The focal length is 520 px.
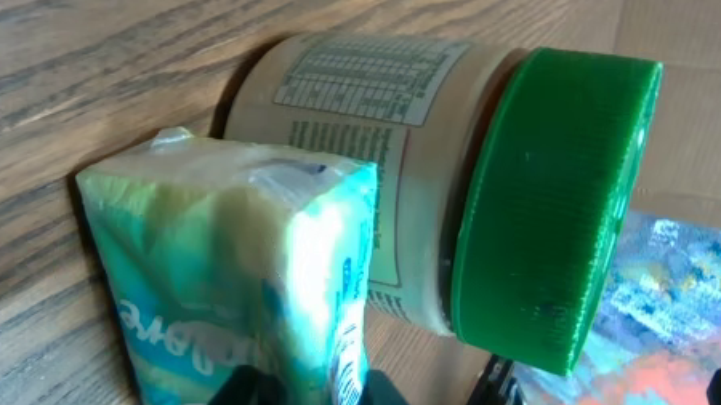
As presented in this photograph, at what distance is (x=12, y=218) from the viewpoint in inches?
3.34

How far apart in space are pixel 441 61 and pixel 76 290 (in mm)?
86

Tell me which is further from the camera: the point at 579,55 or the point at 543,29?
the point at 543,29

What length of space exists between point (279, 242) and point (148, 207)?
0.03 meters

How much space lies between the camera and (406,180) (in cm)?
9.6

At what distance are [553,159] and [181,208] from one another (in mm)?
61

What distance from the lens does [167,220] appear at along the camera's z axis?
85 millimetres

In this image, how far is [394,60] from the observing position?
109 mm

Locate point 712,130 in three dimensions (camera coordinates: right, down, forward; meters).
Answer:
(0.451, -0.093, 0.713)

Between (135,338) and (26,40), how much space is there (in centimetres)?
6.0

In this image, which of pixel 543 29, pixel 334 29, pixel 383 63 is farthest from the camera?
pixel 543 29

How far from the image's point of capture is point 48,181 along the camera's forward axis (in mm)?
89

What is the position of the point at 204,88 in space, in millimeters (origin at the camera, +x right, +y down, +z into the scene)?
(-36, -26, 117)

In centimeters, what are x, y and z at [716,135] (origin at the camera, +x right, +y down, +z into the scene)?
(45.6, -8.6, 71.2)

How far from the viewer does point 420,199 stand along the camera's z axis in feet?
0.31

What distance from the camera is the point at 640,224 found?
0.85 metres

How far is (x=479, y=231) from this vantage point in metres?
0.09

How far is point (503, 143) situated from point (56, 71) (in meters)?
0.08

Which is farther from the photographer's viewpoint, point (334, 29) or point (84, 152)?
point (334, 29)

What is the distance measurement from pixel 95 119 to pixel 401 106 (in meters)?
0.06

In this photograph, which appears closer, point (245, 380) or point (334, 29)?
point (245, 380)

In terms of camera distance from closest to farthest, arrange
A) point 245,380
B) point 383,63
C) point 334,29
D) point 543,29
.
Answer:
point 245,380, point 383,63, point 334,29, point 543,29

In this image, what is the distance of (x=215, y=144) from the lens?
0.332 feet
